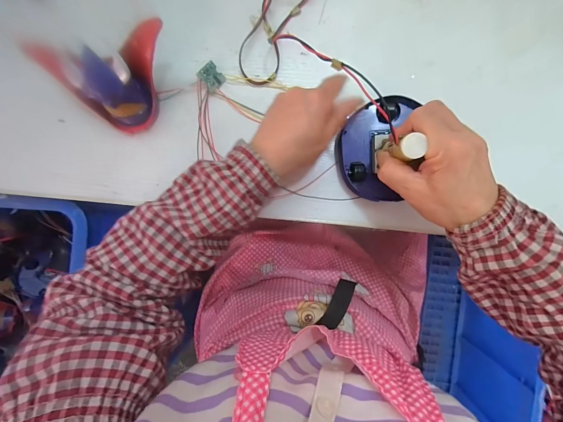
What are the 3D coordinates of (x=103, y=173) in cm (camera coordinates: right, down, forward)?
(-21.4, -4.5, 33.3)

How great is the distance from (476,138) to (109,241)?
32.0 cm

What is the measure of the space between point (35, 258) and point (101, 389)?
1.917 feet

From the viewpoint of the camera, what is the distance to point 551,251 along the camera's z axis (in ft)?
0.671

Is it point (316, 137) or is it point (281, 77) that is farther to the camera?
point (281, 77)

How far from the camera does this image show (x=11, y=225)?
0.564 m

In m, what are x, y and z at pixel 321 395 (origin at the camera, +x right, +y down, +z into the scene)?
(0.032, 0.144, 0.217)

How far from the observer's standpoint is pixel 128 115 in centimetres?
30.1

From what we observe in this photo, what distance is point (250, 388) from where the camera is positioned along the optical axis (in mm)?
199

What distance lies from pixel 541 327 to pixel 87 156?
0.485 m

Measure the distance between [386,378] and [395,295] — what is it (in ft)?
0.852

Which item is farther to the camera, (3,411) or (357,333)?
(357,333)

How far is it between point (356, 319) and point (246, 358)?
0.187 metres

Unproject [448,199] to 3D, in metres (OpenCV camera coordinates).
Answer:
(0.133, -0.009, 0.220)

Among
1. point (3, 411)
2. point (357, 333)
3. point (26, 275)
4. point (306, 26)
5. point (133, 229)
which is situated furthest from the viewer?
point (26, 275)

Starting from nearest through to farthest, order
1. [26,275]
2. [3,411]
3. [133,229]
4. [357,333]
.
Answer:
[3,411]
[133,229]
[357,333]
[26,275]

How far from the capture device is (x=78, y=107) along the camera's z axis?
1.061ft

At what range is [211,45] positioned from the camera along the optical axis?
326 mm

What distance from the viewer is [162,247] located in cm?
24.3

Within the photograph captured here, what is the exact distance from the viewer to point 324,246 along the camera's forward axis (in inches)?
20.79

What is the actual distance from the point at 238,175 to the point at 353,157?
0.137 meters

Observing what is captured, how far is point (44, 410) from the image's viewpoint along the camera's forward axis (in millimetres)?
172
